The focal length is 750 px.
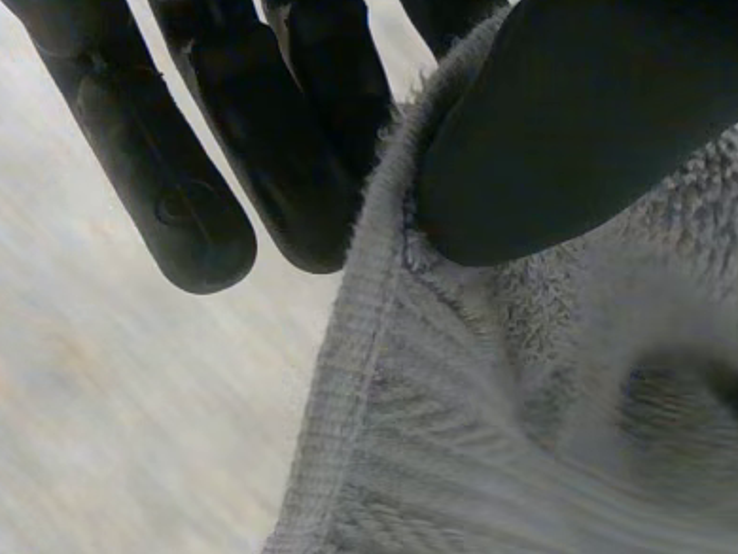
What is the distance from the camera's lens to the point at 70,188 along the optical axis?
2.018ft

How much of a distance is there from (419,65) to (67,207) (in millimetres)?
330

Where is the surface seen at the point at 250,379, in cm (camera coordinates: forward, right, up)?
(61.6, -9.7, -8.4)

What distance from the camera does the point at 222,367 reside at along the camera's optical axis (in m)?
0.613

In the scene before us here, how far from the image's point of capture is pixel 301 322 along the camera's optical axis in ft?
2.066

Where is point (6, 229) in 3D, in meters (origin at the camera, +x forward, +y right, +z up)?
(0.602, -0.287, 0.038)

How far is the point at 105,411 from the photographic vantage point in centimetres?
59.3

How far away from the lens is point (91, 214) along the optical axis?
2.018 feet

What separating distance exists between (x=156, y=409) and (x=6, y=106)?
0.904 feet

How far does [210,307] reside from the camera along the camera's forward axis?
619 mm

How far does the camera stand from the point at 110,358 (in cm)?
60.0

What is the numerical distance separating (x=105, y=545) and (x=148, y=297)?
19.5cm

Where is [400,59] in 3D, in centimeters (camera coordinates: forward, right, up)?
(68.2, 2.9, 20.0)

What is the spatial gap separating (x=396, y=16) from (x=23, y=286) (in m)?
0.398

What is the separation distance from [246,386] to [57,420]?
0.480 ft

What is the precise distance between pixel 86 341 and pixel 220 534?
18.7 centimetres

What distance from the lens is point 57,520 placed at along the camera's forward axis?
22.67 inches

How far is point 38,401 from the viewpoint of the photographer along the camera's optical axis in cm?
58.7
